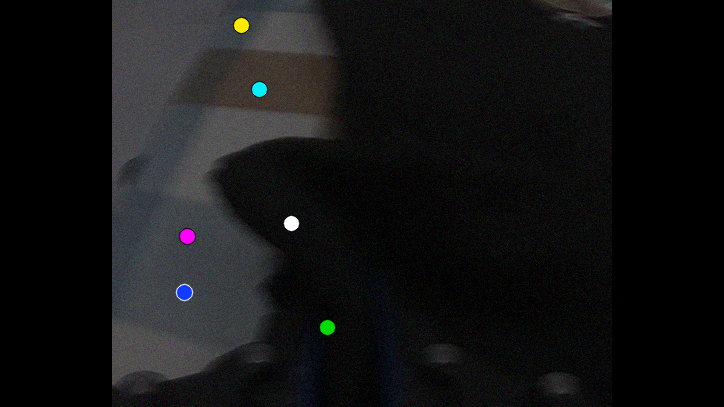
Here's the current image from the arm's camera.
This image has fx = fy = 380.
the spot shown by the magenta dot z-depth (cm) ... 17.1
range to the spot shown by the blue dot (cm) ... 15.3
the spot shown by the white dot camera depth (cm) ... 12.5
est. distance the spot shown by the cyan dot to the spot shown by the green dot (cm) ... 18.5
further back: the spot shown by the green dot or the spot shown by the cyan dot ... spot shown by the cyan dot
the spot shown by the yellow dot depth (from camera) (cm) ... 29.6
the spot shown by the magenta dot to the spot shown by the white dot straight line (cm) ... 7.6
